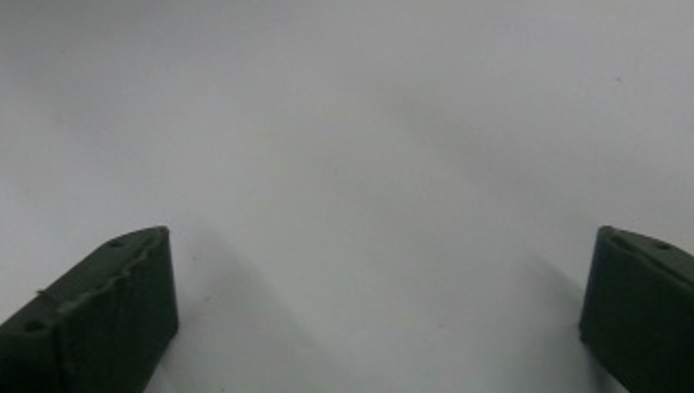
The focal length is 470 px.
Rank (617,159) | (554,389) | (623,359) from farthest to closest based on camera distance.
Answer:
(617,159) → (554,389) → (623,359)

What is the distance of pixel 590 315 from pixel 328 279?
5.3cm

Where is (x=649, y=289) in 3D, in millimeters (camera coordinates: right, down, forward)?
(46, 14, 71)

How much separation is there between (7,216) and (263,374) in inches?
3.00

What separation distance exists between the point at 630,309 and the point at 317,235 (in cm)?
6.5

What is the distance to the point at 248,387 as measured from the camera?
0.095 m

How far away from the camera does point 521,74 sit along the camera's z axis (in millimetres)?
141

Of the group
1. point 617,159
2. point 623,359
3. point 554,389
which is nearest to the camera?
point 623,359

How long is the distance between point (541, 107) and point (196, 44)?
0.339ft

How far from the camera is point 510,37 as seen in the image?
0.148m

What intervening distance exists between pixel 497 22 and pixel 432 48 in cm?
2.5

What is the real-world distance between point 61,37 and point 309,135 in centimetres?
8.7

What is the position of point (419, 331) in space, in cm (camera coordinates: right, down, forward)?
(1.6, 2.9, 10.2)

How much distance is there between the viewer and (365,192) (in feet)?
0.392

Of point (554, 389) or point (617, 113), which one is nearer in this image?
point (554, 389)

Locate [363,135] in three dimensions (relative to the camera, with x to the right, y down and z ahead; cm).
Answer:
(0.4, -1.6, 12.8)

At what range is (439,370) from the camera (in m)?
0.098

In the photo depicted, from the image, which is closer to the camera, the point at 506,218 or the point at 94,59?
the point at 506,218

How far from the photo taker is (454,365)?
0.099 metres

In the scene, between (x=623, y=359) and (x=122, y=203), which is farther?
(x=122, y=203)

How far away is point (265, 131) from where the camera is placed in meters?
0.128

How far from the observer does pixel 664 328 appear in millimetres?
69

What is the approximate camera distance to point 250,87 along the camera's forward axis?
13.6 centimetres
